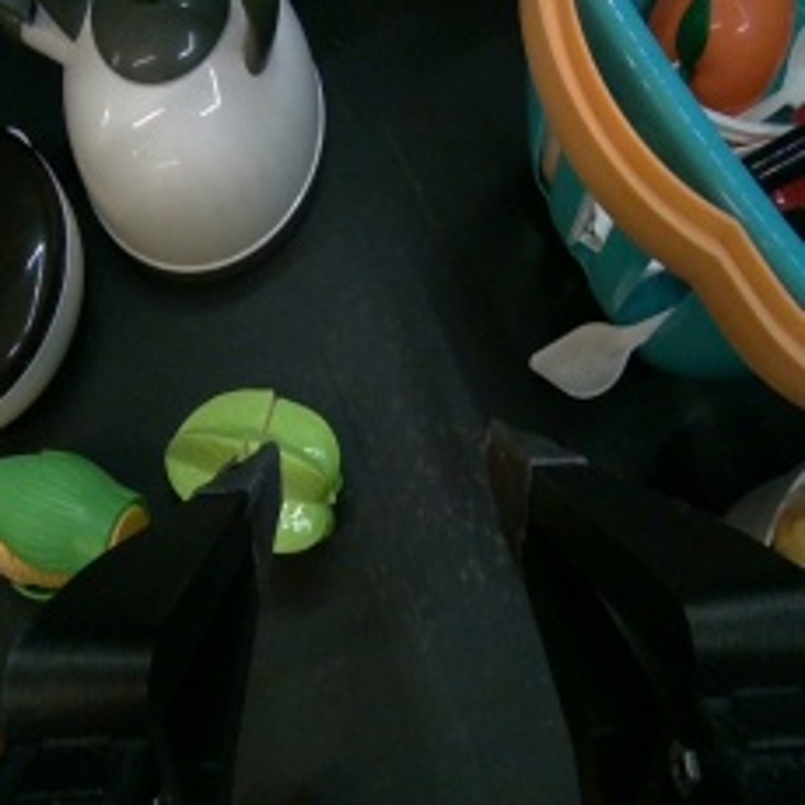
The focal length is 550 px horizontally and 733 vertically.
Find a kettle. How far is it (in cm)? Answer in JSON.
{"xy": [197, 120], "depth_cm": 22.3}
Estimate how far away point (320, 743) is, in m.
0.224
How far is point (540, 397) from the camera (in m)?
0.253
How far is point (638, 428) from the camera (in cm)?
24.9
